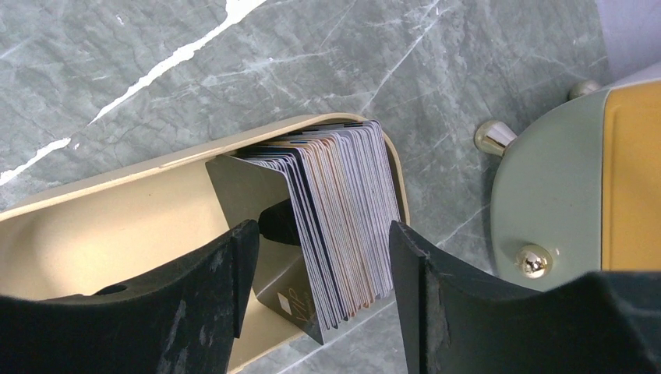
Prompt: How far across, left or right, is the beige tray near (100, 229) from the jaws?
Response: 106 millimeters to the left

